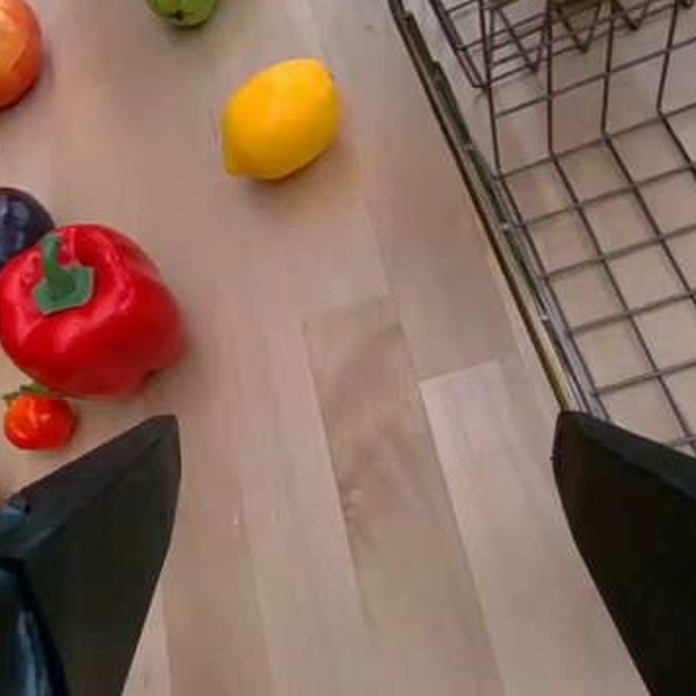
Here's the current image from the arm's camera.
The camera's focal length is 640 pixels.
What's the actual width across the red pepper located at (90,322)? Report lengths in cm. about 8 cm
What's the actual width across the lemon located at (281,114)? Report lengths in cm. about 6 cm
Tell me how far into the scene the red tomato located at (38,412) sits, measured from the camera. Report lengths in cm. about 32 cm
